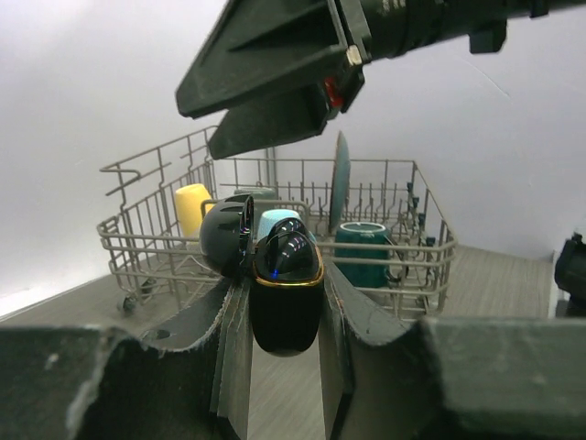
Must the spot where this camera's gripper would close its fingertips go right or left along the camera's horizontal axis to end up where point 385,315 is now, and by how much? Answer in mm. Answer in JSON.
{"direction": "right", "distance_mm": 26}

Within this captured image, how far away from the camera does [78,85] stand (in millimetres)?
625

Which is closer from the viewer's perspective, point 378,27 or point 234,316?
point 234,316

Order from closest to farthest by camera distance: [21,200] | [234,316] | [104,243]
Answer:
[234,316]
[104,243]
[21,200]

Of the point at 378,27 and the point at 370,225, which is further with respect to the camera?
the point at 370,225

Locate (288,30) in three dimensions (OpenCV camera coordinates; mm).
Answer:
(-2, -85, 159)

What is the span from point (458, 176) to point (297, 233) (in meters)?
0.747

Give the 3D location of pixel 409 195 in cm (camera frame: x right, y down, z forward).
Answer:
(26.2, -6.0, 81.2)

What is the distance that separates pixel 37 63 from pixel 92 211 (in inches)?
10.32

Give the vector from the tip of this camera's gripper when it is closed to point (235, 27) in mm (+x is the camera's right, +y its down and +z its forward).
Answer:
(-23, -107, 13)

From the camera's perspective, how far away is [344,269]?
540 millimetres

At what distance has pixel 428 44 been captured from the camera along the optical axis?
222mm

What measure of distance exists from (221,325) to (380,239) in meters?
0.460

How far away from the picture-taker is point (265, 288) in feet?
0.386

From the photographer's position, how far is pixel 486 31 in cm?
22.7

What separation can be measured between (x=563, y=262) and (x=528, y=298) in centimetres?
16.8

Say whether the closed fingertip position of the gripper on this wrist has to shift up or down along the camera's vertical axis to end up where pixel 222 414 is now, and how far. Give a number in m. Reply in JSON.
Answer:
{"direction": "down", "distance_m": 0.021}

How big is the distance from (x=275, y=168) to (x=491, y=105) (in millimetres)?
577

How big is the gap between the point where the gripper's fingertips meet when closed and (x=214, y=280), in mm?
492

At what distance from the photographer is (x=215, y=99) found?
16.1 centimetres

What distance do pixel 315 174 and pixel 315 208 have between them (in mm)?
94

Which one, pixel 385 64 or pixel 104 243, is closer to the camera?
pixel 104 243

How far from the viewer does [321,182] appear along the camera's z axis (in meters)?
0.985

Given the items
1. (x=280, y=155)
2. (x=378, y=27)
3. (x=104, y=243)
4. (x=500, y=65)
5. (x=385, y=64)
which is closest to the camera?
(x=378, y=27)

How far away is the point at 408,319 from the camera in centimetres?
52.4

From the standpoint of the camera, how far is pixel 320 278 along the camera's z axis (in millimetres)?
118

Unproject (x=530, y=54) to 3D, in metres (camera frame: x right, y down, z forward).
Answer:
(0.432, -0.306, 0.649)
